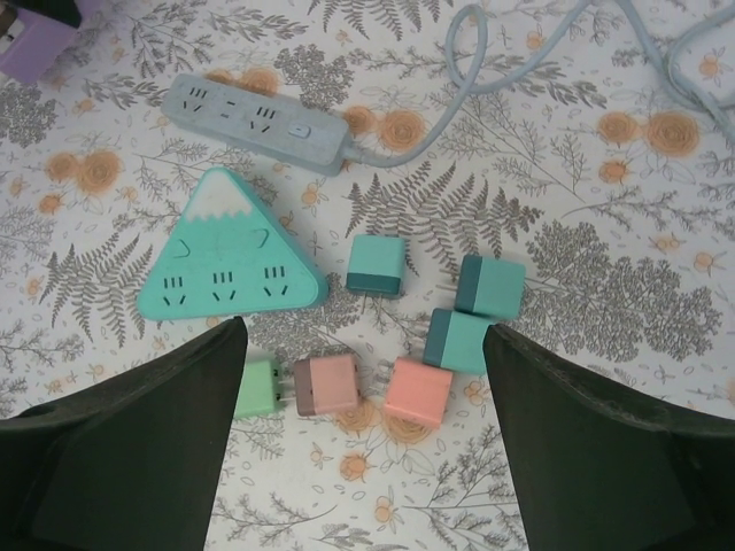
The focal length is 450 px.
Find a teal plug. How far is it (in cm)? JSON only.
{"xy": [455, 338], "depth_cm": 32.1}
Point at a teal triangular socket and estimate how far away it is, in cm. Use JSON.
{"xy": [227, 261], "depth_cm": 35.0}
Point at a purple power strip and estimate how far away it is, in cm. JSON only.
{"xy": [44, 37], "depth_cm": 42.3}
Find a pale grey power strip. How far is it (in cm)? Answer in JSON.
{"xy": [273, 126], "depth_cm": 38.0}
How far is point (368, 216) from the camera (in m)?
0.38
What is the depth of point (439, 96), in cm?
39.5
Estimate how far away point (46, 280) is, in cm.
41.3
